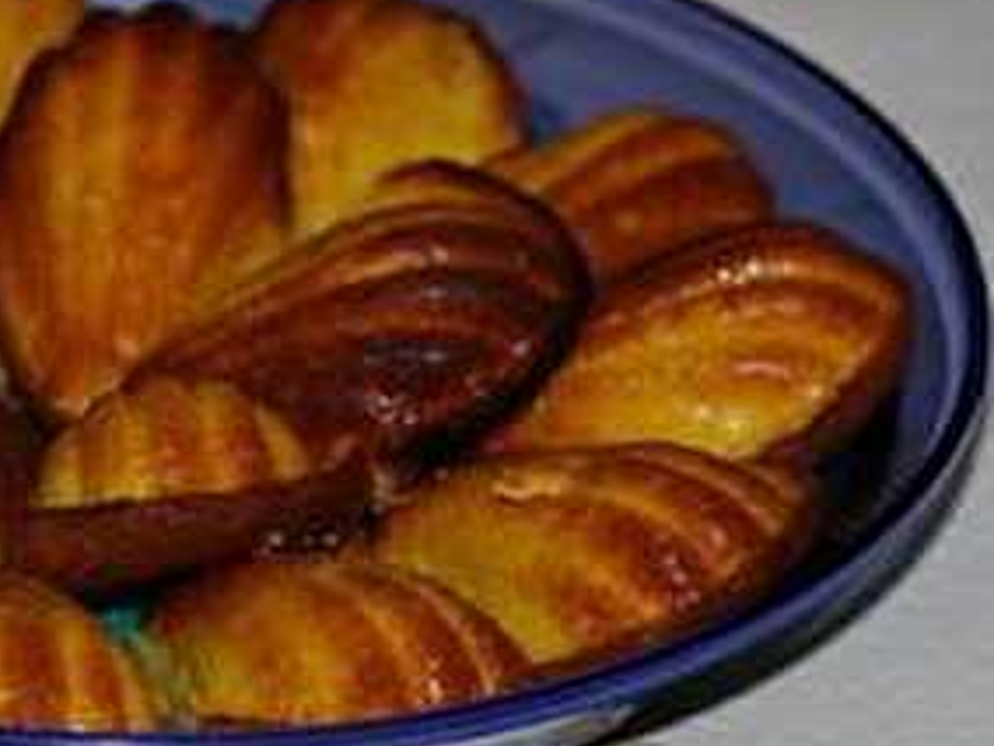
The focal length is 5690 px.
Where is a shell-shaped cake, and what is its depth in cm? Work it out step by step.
Position in the image: (600, 541)
Edges: (376, 551), (810, 530)
Apparent size = sqrt((810 - 376)**2 + (551 - 530)**2) = 435 px
Actual size ~ 6.7 cm
Distance = focal length * actual size / apparent size = 5690 * 6.7 / 435 = 87.6 cm
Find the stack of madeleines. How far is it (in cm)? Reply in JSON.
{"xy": [113, 362], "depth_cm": 94.3}
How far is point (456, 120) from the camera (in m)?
1.012
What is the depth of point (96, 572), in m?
0.874
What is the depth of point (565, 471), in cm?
89.8
